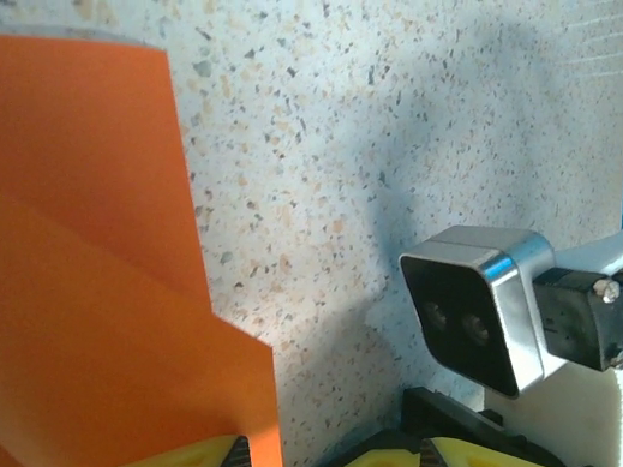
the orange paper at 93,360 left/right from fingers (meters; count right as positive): -0.040
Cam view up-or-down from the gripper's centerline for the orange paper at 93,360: up
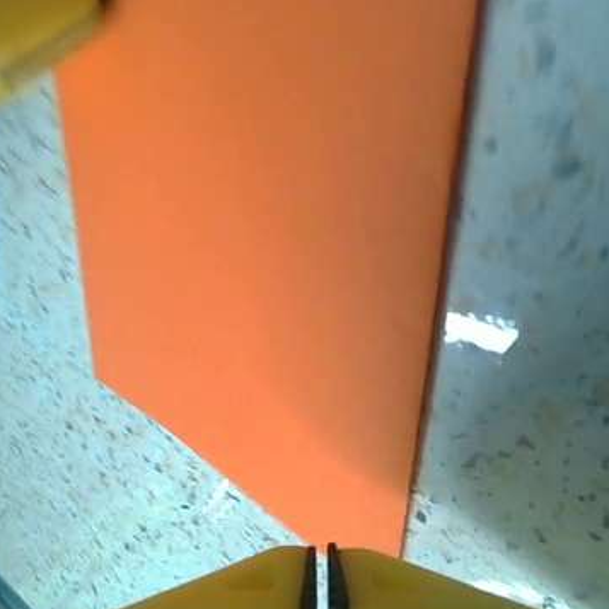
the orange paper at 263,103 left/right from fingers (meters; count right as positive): -0.009
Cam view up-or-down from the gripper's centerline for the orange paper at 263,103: up
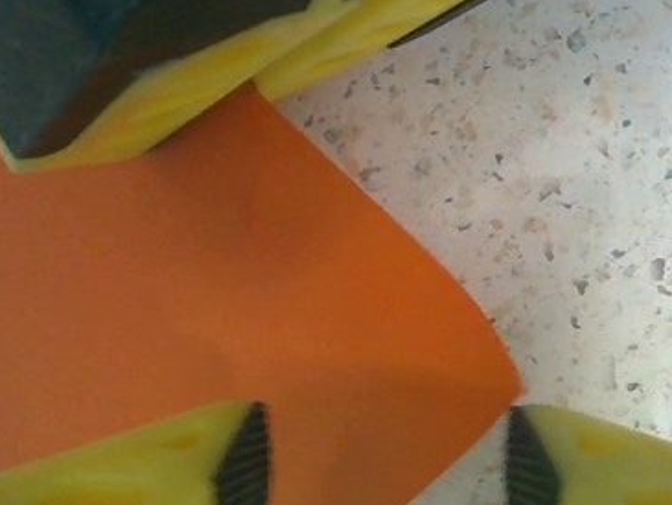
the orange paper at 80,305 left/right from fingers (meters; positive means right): -0.059
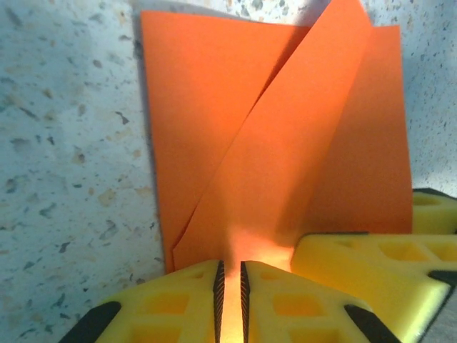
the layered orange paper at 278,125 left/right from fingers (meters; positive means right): +0.014
